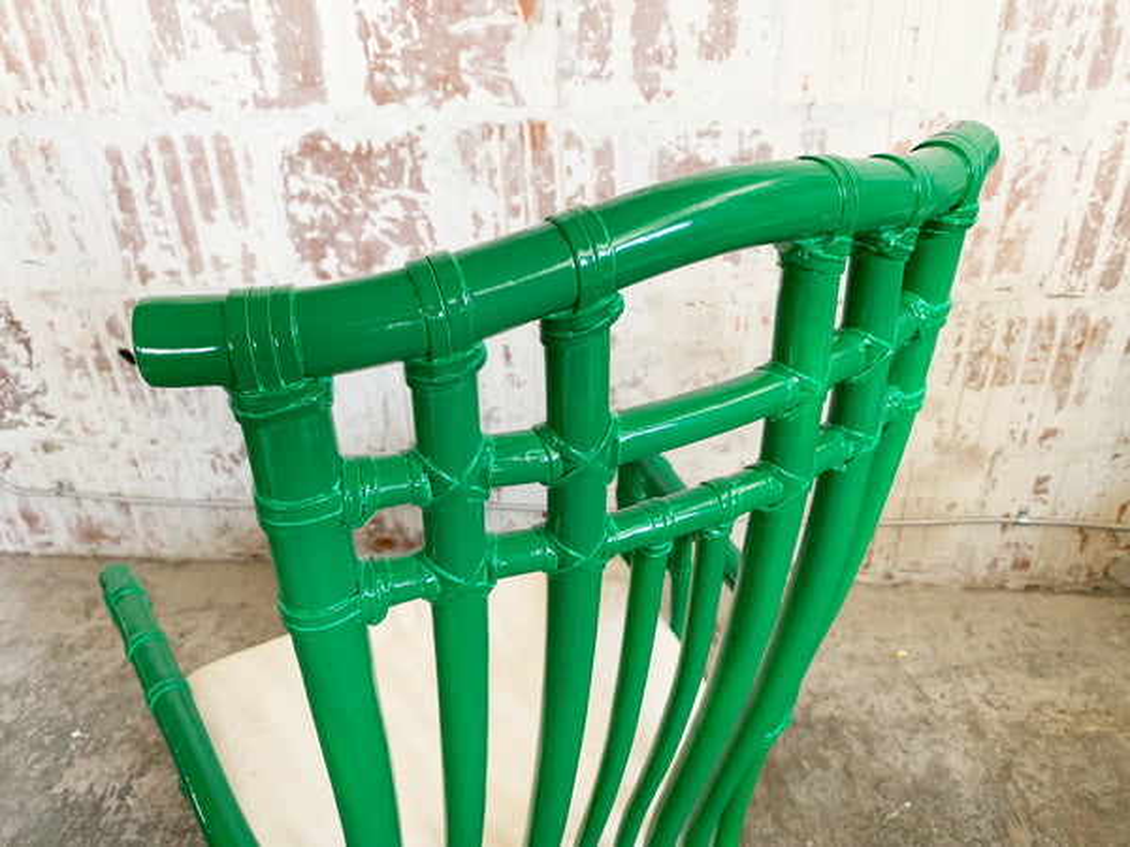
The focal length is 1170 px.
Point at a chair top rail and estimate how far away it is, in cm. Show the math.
Position in the image: (548, 266)
Edge pixels: (142, 364), (993, 153)
Size in the image = sqrt((993 - 142)^2 + (364 - 153)^2) = 877 px
Actual size ≈ 48.0 cm
Depth = focal length * actual size / size in the image = 1170 * 48.0 / 877 = 64.0 cm
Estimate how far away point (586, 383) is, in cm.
68.0
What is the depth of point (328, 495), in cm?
66.1
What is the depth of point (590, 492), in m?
0.712
